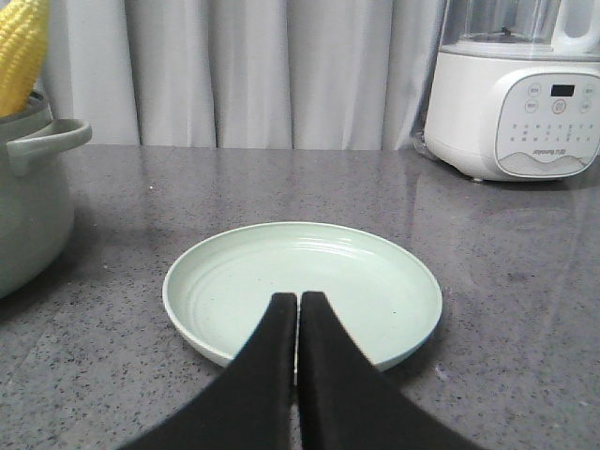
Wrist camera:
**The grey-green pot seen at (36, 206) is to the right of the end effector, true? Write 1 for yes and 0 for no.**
0

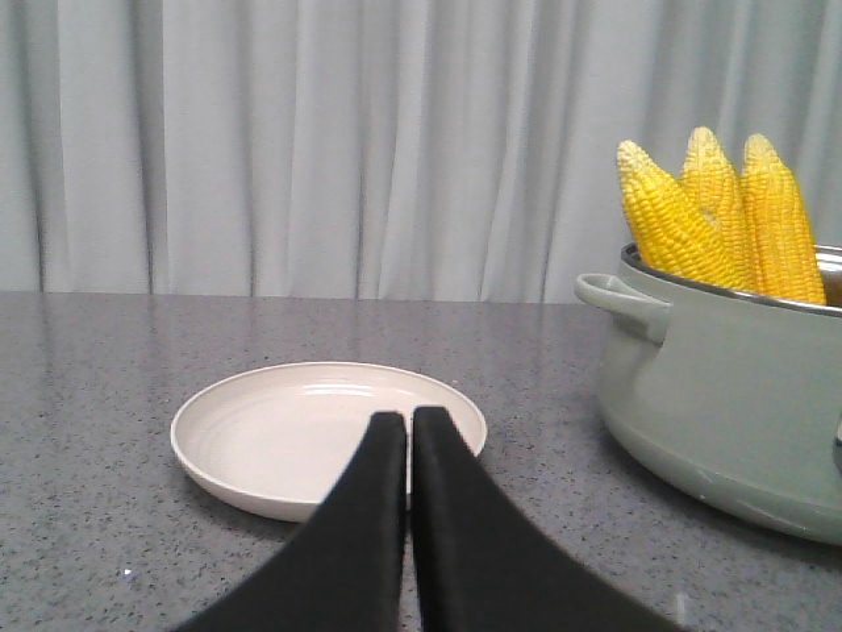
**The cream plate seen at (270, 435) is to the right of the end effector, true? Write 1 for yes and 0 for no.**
0

